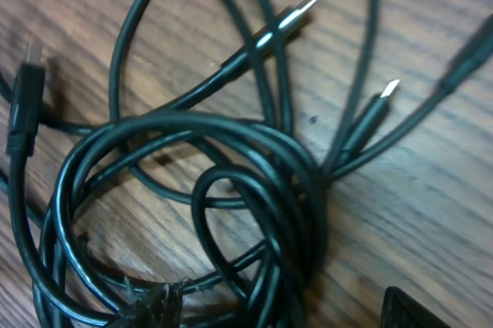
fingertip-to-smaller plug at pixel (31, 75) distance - 13.2 centimeters
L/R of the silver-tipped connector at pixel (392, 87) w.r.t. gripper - right
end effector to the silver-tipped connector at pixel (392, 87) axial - 5.7 centimeters
